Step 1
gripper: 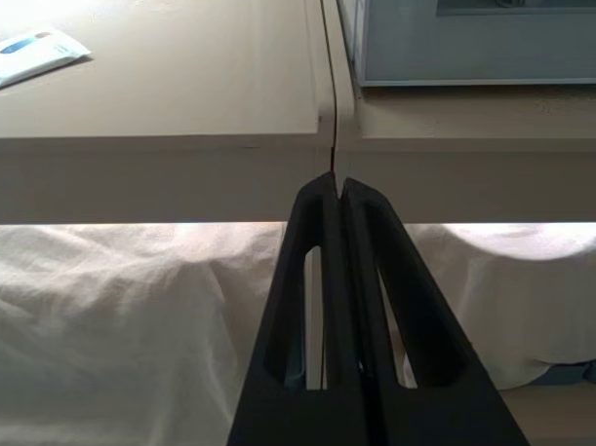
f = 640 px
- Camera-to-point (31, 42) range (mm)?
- 674 mm
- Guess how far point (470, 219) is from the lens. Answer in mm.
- 603 mm
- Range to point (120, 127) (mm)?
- 549 mm
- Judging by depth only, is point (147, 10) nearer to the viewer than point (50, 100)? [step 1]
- nope
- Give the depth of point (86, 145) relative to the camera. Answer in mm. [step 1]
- 542 mm
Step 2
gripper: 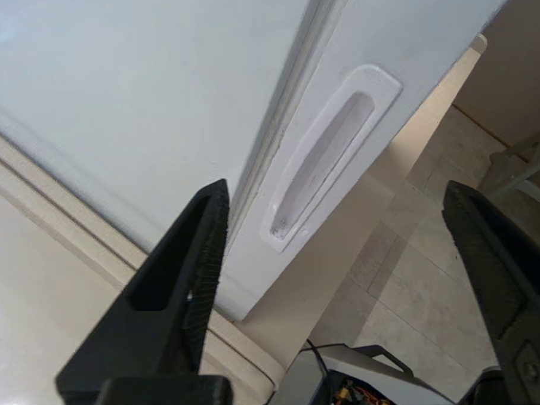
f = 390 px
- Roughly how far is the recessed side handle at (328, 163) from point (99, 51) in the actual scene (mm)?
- 132 mm
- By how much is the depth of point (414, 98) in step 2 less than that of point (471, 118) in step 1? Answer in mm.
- 436 mm
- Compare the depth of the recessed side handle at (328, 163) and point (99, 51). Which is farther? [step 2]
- point (99, 51)
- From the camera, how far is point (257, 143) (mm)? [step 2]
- 186 mm
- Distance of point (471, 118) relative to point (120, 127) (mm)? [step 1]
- 307 mm
